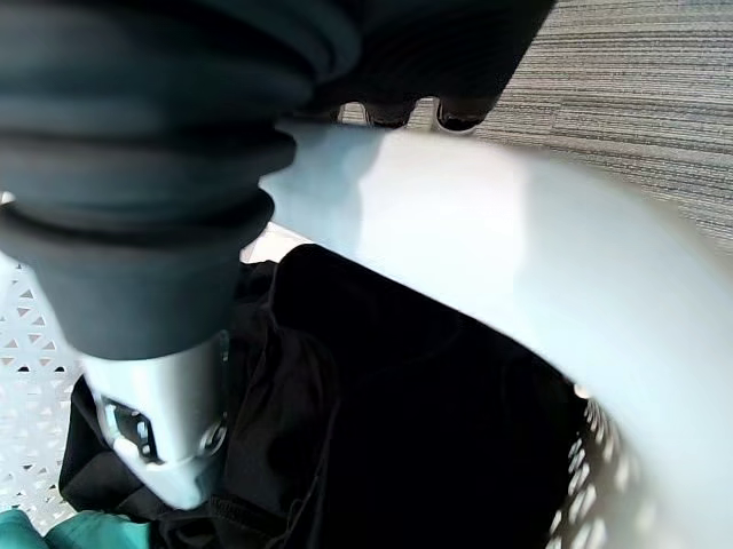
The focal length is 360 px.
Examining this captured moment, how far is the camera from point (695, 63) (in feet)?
1.65

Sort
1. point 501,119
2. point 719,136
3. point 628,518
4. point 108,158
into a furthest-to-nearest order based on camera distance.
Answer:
1. point 501,119
2. point 719,136
3. point 628,518
4. point 108,158

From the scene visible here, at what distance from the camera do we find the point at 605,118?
22.10 inches

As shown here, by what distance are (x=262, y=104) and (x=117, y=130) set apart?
2.1cm

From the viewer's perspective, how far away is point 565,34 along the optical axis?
0.61m

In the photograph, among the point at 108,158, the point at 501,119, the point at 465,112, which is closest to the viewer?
the point at 108,158

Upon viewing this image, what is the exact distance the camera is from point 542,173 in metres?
0.05

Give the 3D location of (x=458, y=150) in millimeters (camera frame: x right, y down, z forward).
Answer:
(18, -24, 60)

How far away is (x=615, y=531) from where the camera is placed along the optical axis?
6.6 centimetres

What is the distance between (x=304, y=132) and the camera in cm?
7.4

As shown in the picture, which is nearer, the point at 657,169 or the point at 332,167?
the point at 332,167

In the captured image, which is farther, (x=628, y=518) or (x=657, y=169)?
(x=657, y=169)

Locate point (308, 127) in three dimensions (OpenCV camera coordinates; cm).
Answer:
(-0.8, -3.4, 7.4)

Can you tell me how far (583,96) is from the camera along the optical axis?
22.91 inches

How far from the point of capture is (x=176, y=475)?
0.07 m

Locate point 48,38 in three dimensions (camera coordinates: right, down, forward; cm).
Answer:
(-3.0, -2.5, 3.6)

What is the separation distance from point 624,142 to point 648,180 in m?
0.07

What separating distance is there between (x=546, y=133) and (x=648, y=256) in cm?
68.7

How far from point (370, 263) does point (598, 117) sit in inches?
26.80

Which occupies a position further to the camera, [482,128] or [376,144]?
[482,128]

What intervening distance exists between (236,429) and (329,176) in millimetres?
137

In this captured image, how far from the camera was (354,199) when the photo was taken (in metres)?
0.07

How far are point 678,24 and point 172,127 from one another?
0.79m
